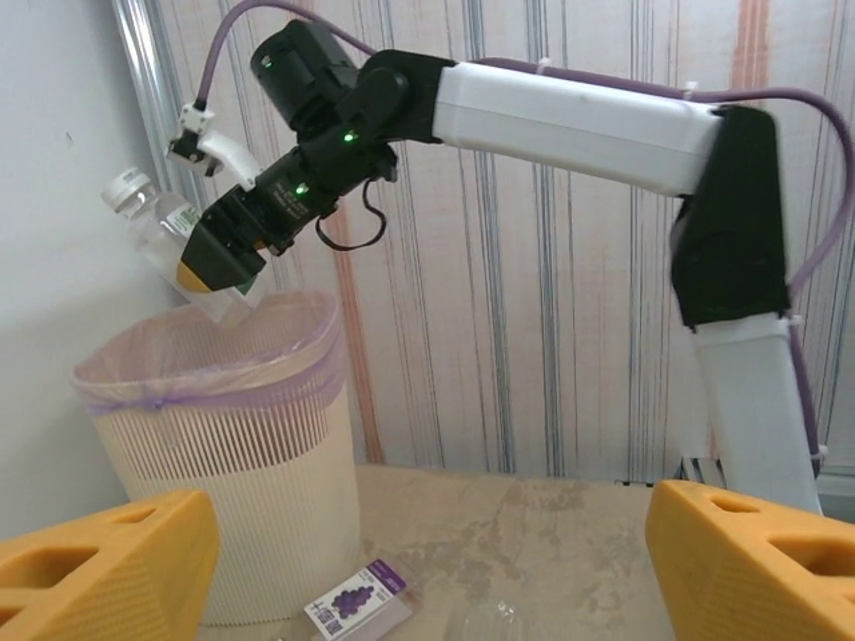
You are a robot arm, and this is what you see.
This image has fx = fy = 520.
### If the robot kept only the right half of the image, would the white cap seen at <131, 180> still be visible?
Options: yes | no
no

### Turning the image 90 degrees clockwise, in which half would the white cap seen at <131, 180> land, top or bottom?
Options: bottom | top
top

